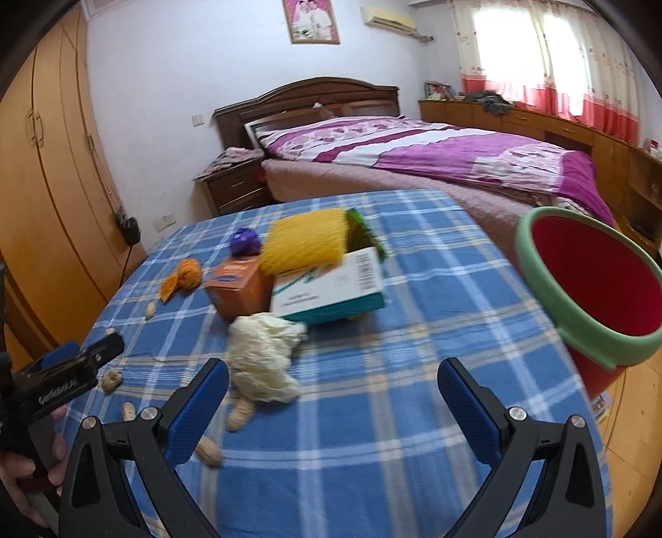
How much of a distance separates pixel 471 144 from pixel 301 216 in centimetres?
129.5

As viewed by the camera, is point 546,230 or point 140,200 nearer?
point 546,230

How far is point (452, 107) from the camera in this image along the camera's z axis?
7.601 ft

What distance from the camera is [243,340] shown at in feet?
0.508

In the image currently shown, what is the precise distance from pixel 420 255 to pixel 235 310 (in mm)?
196

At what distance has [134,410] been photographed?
0.511 ft

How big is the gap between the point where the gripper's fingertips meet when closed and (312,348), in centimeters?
6.6

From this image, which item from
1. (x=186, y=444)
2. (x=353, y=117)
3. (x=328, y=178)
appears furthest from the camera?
(x=353, y=117)

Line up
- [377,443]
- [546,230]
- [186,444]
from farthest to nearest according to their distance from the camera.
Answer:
[546,230], [377,443], [186,444]

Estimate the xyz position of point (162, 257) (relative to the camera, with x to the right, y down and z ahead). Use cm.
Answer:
(-31.4, -5.6, 39.3)

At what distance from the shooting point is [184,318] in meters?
0.248

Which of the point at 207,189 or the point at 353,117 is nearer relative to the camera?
the point at 207,189

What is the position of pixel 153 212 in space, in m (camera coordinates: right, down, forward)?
(-1.371, -0.577, 1.535)

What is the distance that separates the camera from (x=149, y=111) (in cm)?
115.9

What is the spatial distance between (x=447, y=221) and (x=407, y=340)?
0.213 metres

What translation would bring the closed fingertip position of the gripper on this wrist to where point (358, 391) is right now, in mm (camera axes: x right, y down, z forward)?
(16, 32, 29)

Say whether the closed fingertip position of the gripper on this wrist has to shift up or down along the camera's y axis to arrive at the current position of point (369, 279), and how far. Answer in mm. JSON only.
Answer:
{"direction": "up", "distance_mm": 43}

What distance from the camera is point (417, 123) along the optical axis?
6.651 feet

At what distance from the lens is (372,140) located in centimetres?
142.7

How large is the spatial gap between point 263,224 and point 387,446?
37.4 cm

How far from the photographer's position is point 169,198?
1576 mm

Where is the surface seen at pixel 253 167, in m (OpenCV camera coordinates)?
(-0.548, -0.841, 1.583)

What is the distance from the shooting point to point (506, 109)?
5.794 ft

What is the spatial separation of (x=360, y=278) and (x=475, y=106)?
3292 mm

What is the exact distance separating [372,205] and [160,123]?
1931mm

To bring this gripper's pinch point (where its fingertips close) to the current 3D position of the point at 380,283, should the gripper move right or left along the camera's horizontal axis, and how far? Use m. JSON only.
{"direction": "right", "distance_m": 0.033}

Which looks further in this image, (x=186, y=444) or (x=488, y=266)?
(x=488, y=266)
